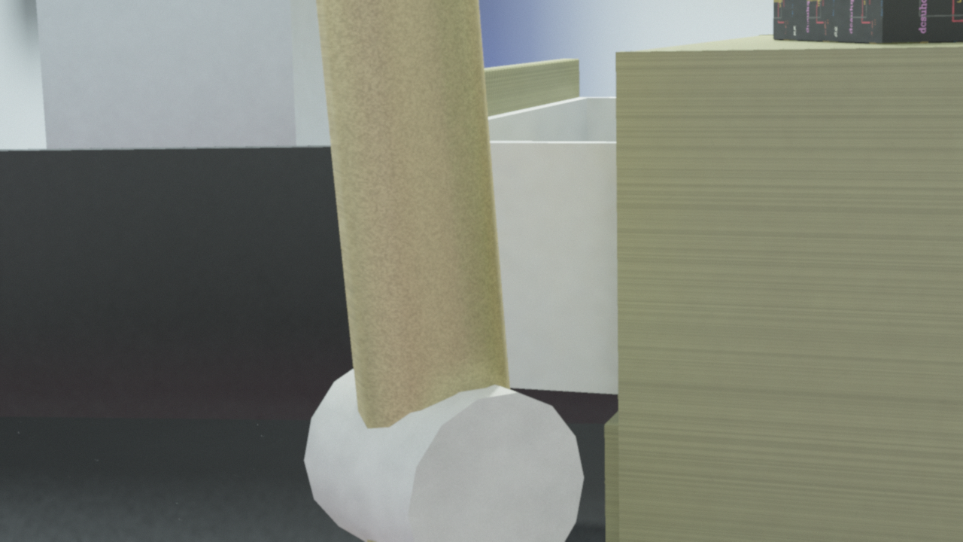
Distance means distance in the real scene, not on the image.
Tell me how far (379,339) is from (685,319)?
0.528 ft

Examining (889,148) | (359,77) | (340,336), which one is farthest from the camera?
(340,336)

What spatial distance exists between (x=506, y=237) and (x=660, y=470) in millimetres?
134

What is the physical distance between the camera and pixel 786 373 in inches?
27.01

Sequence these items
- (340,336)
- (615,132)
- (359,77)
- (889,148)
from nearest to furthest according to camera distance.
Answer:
1. (359,77)
2. (889,148)
3. (615,132)
4. (340,336)

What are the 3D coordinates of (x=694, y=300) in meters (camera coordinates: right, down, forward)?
(0.097, 0.014, 0.694)

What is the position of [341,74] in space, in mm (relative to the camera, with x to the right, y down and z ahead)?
(-54, -76, 593)

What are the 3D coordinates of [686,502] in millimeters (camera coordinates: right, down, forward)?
(96, 108, 711)

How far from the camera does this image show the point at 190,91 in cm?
336.9

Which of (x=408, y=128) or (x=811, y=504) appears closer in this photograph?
(x=408, y=128)

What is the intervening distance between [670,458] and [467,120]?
0.682 feet

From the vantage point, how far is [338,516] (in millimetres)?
658

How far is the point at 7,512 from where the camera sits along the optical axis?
1.138 meters

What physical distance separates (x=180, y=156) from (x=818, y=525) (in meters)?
0.961

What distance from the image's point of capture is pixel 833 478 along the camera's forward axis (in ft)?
2.253

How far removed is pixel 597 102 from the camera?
1.106 meters

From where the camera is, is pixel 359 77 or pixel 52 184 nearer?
pixel 359 77

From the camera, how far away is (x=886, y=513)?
0.681 metres

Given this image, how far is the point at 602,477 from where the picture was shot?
1.189m

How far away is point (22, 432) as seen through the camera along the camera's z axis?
4.466ft

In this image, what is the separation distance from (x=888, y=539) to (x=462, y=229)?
249 millimetres

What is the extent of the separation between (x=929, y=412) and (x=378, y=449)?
24.5 cm

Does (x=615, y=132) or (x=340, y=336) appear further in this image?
(x=340, y=336)
